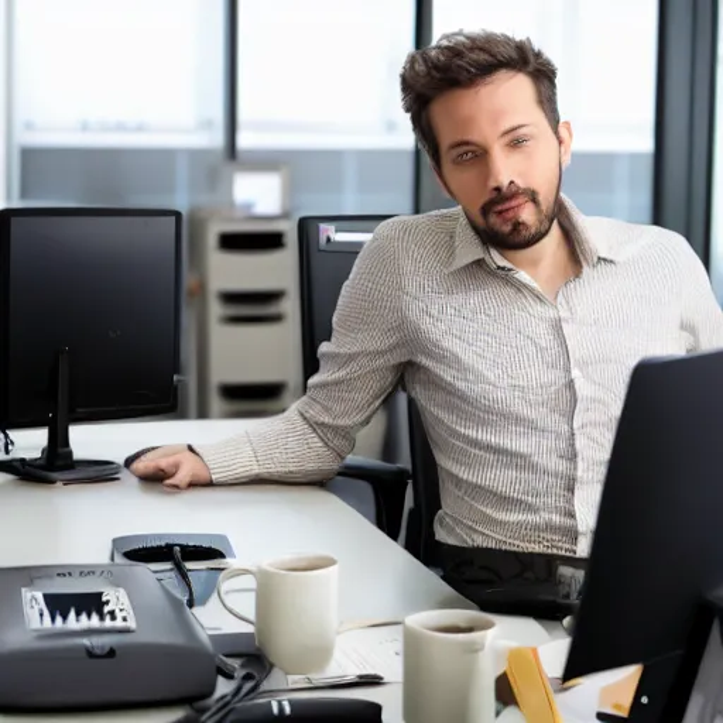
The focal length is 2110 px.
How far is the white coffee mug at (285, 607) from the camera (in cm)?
196.1
